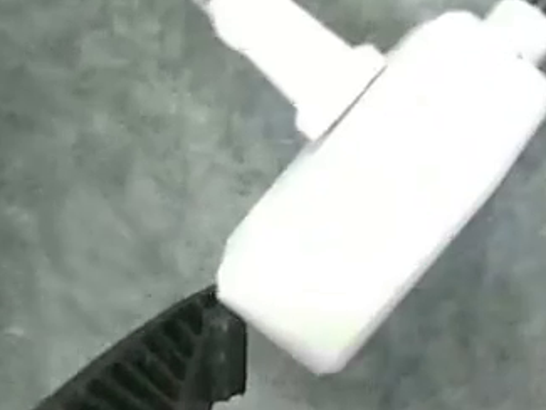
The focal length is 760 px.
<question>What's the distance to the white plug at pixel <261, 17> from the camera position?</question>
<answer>102 millimeters</answer>
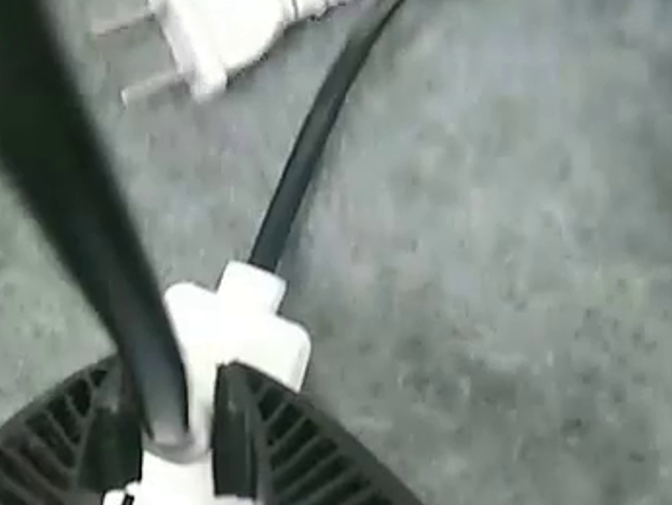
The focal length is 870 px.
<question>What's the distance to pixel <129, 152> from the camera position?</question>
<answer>161 millimeters</answer>
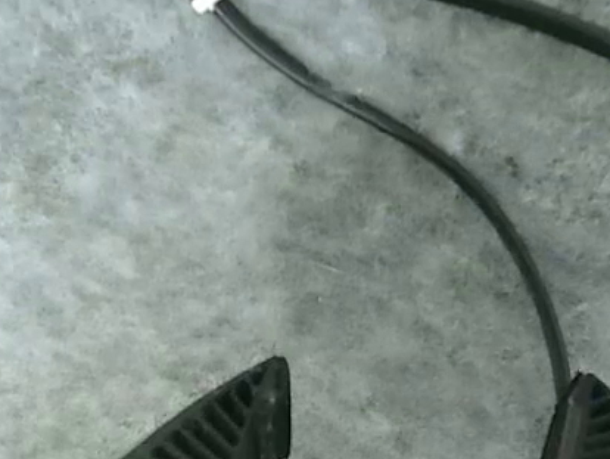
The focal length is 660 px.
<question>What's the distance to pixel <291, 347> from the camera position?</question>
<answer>139 millimeters</answer>
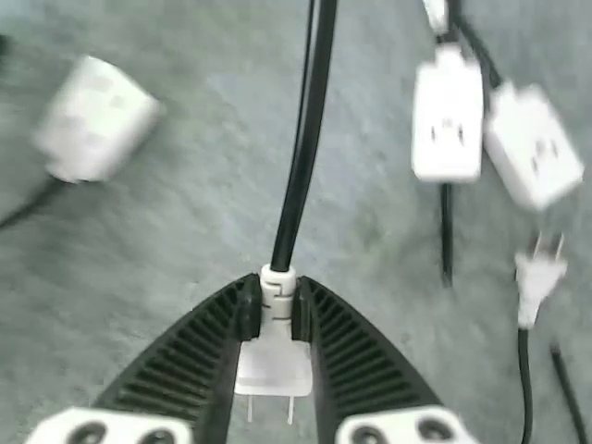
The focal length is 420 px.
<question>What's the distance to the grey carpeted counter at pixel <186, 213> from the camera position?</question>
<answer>211 millimeters</answer>
